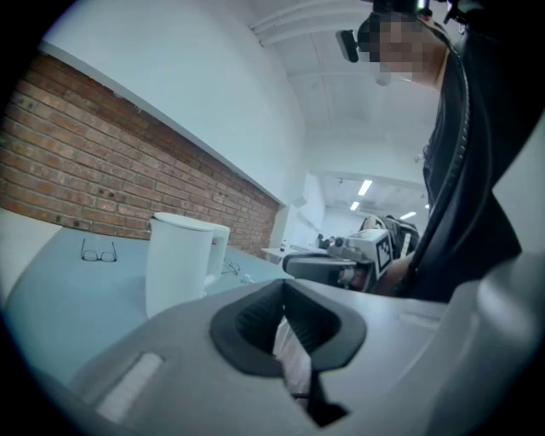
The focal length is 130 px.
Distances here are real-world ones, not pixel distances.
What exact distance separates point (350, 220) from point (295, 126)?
14.466 ft

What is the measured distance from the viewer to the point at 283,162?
161.9 centimetres

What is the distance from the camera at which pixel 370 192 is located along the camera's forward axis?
374.0 cm

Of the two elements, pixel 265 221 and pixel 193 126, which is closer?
pixel 193 126

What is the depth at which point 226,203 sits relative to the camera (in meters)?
1.090

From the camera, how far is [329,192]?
4531 mm

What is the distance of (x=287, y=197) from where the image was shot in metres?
1.913

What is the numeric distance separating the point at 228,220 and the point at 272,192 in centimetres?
61.8

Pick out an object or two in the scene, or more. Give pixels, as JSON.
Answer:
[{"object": "kettle", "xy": [179, 264]}]

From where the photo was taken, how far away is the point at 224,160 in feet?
2.865

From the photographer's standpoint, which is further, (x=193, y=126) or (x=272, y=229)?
(x=272, y=229)

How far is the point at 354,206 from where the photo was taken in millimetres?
4811

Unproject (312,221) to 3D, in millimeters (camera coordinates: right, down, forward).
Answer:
(1050, 175, 3795)

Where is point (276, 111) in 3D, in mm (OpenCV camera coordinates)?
(-11, -1216, 1260)

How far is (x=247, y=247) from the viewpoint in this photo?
1467mm

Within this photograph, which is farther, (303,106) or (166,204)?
(303,106)

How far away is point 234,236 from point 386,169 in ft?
7.451

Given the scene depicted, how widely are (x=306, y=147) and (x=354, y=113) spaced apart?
3.554ft
